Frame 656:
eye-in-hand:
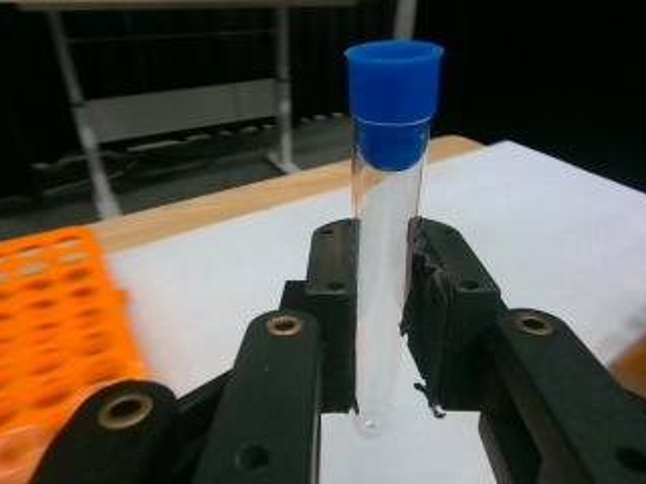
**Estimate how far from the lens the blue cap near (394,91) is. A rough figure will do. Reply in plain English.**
The distance between the lens and the blue cap near (394,91) is 61 mm.

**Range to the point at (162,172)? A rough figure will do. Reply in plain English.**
From where the picture was taken, the point at (162,172) is about 1916 mm away.

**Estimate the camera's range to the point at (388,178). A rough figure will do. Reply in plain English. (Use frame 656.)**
The distance from the camera to the point at (388,178) comes out to 71 mm.

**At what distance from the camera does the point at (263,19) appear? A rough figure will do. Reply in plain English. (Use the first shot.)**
The camera sees the point at (263,19) at a depth of 1915 mm.

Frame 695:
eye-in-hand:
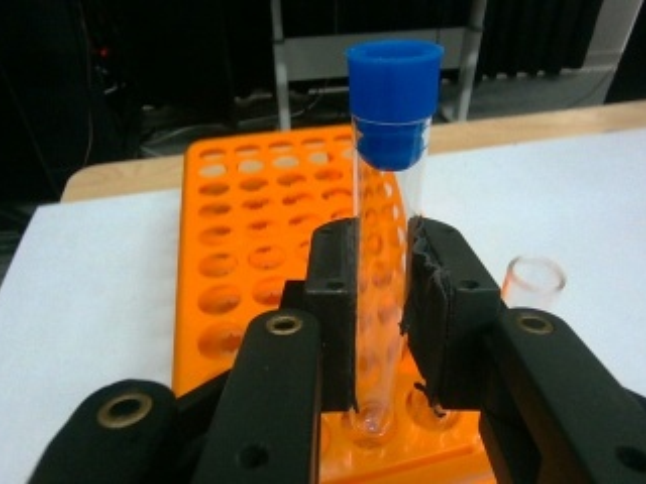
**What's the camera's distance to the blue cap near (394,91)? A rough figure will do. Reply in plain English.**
The z-distance from the camera to the blue cap near (394,91) is 61 mm.

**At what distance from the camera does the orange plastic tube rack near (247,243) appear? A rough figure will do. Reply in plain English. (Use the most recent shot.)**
In camera coordinates, the orange plastic tube rack near (247,243) has a depth of 217 mm.

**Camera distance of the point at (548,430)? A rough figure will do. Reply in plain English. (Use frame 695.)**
The point at (548,430) sits 53 mm from the camera.

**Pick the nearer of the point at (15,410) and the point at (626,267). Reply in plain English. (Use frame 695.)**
When the point at (15,410) and the point at (626,267) are compared by distance to the camera, the closer is the point at (15,410).

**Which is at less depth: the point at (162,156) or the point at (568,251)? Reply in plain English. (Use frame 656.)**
Of the point at (162,156) and the point at (568,251), the camera is closer to the point at (568,251).

